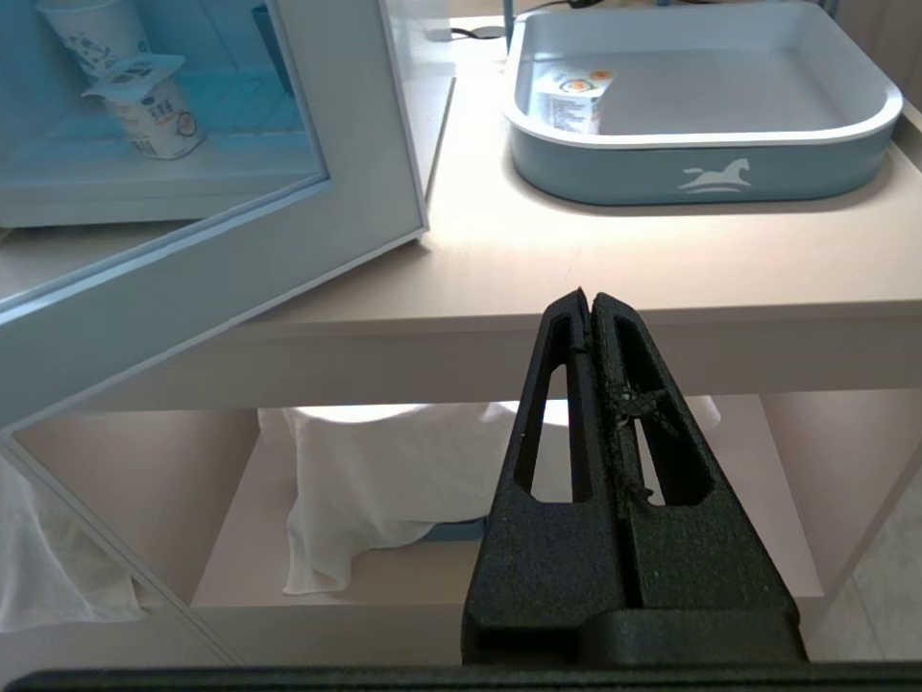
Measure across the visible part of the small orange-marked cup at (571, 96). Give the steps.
Physical size ~ 5.7 cm
Endpoints: (532, 89), (597, 102)
Size in the image = sqrt((597 - 532)**2 + (102 - 89)**2) = 66 px
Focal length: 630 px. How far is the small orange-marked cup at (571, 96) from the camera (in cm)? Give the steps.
Depth = focal length * physical size / size in the image = 630 * 5.7 / 66 = 54.4 cm
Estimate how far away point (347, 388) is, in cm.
49.2
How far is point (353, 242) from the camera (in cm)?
45.4
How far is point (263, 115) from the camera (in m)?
0.56
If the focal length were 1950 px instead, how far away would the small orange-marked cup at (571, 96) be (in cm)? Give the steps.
Depth = focal length * physical size / size in the image = 1950 * 5.7 / 66 = 168.4 cm
